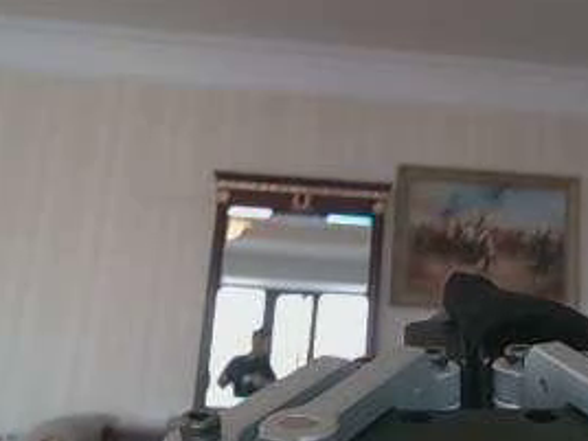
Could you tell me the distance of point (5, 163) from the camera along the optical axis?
12.496ft

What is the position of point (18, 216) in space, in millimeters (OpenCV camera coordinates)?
(-1122, -28, 3766)

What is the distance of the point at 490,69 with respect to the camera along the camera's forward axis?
380.5 cm

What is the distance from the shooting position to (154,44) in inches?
152.80

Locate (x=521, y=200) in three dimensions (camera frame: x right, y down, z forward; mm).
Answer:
(985, -84, 3686)

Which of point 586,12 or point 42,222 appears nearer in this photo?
point 586,12

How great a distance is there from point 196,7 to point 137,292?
1187 mm

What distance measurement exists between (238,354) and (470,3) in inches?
64.79

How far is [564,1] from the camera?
122.01 inches

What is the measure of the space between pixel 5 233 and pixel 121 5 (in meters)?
1.05

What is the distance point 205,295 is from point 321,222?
1.813ft

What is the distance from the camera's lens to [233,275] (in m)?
3.64

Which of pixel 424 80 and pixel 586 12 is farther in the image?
pixel 424 80

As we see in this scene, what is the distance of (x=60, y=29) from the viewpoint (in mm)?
3872

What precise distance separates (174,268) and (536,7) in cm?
180.8

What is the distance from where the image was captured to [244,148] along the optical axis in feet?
12.42

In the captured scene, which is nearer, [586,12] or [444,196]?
[586,12]

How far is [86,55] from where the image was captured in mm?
3884

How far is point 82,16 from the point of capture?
3.75 m

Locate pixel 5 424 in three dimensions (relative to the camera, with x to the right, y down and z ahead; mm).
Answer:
(-1102, 780, 3620)

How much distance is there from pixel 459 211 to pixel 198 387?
1.28 metres
